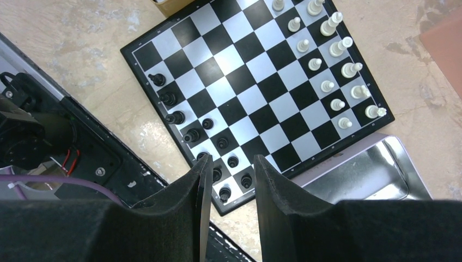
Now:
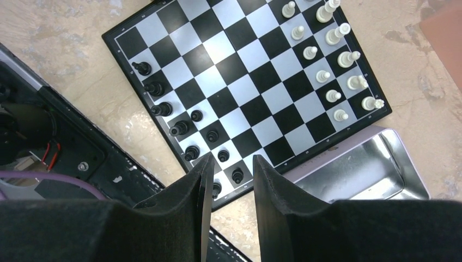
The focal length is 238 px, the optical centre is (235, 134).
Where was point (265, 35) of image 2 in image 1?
[272, 48]
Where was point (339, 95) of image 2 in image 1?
[343, 104]
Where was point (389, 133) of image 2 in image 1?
[392, 140]
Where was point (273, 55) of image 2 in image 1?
[279, 66]
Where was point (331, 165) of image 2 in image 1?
[336, 171]
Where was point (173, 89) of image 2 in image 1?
[186, 99]
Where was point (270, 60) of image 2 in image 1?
[277, 71]
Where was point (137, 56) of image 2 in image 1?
[152, 68]
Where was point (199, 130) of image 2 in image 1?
[209, 137]
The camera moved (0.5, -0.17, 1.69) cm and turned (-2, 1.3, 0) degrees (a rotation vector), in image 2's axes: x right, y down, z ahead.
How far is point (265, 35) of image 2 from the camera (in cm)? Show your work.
In image 1: (272, 48)
Lens distortion: small
Corrected for the turn = (272, 48) rotated by (2, -1.3, 0) degrees = (267, 39)
Parallax in y = 39 − 35 = 4 px, too small to triangulate
Depth by eye ≈ 30.1 cm
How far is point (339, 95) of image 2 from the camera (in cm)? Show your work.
In image 1: (343, 104)
Lens distortion: small
Corrected for the turn = (343, 104) rotated by (2, -1.3, 0) degrees = (337, 96)
Parallax in x = 337 − 339 = -2 px, too small to triangulate
Depth by eye ≈ 28.8 cm
